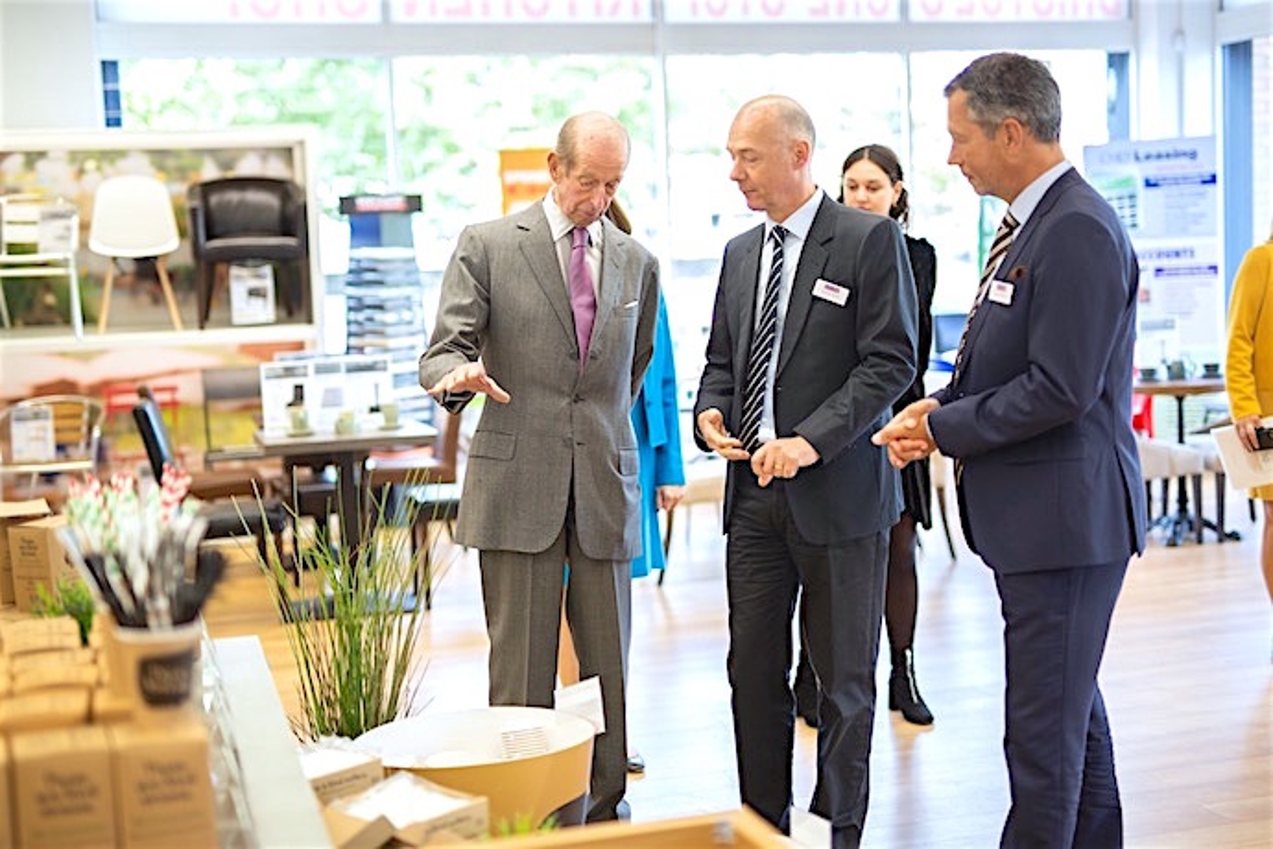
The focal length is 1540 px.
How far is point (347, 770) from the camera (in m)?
2.037
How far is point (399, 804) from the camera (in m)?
1.843
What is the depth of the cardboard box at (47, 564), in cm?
295.5
